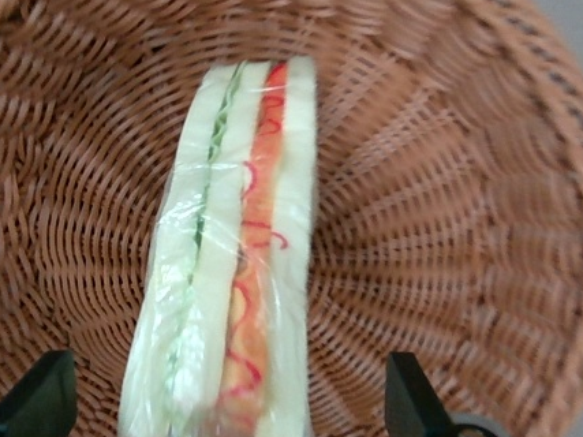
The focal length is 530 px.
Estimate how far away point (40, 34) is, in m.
0.212
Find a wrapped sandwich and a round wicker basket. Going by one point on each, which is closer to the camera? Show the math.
Wrapped sandwich: at (230, 279), depth ≈ 16.0 cm
Round wicker basket: at (489, 210), depth ≈ 23.7 cm
Comparison: 16.0 < 23.7
Closer: wrapped sandwich
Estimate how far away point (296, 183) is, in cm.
18.1
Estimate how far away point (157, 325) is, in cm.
15.1
